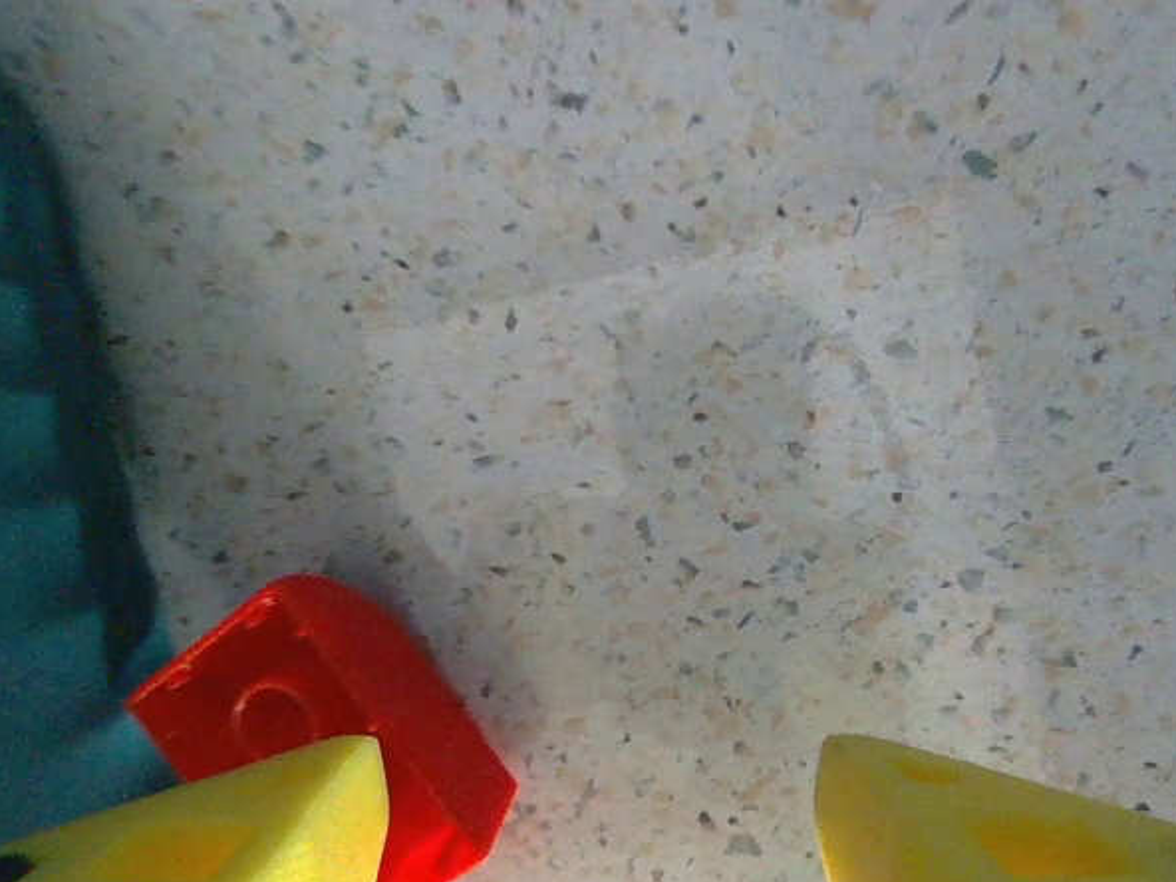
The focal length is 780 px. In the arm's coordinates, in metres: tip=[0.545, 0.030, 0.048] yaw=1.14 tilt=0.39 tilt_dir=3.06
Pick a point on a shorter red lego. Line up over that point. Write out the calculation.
Shorter red lego: pixel (312, 664)
Where the gripper would land: (624, 684)
Gap right in the image ~ -0.040 m
Gap up in the image ~ 0.009 m
Image right, in the arm's axes = (cos(yaw), sin(yaw)) = (cos(1.14), sin(1.14)) = (0.418, 0.909)
Image up, in the arm's axes = (-sin(yaw), cos(yaw)) = (-0.909, 0.418)
Move = gap right * image right + gap up * image up = -0.040 * (0.418, 0.909) + 0.009 * (-0.909, 0.418) = (-0.025, -0.033) m
New position = tip + move = (0.545, 0.030) + (-0.025, -0.033) = (0.520, -0.003) m
Length of the move = sqrt((-0.025)**2 + (-0.033)**2) = 0.041 m
Lined up already (within 0.02 m)? 0.041 >= 0.02, so no
